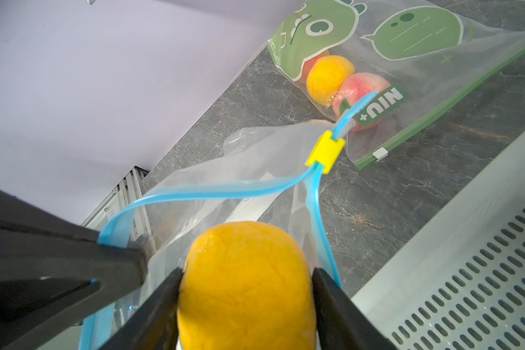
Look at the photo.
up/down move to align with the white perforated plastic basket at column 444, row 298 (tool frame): 11.8 centimeters down
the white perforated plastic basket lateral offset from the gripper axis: 20.8 centimeters to the right
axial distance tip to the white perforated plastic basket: 6.8 centimeters
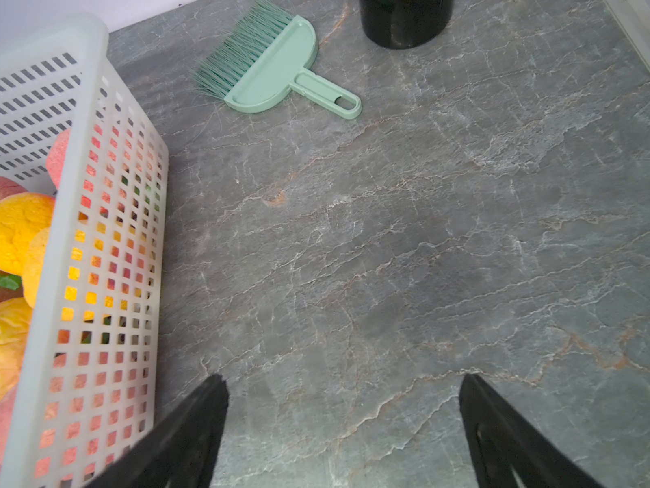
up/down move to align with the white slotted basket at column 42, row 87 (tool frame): 9.0 centimeters up
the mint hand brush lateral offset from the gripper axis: 8.6 centimeters to the left
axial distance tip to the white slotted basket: 19.9 centimeters
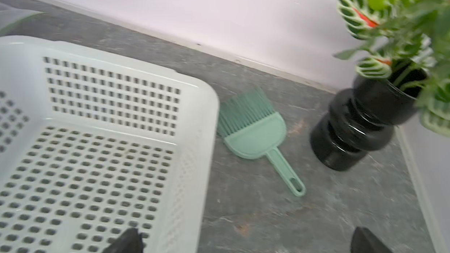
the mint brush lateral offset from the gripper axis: 0.9 centimeters to the right
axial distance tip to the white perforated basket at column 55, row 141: 20.5 centimeters
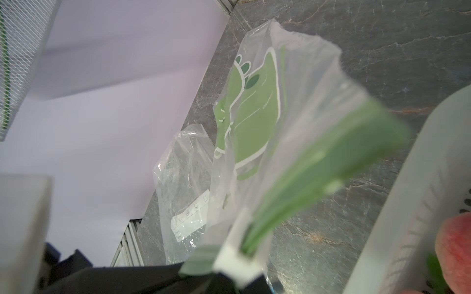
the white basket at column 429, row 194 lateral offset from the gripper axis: 11.5 centimeters to the right
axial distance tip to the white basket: 1.4 centimeters
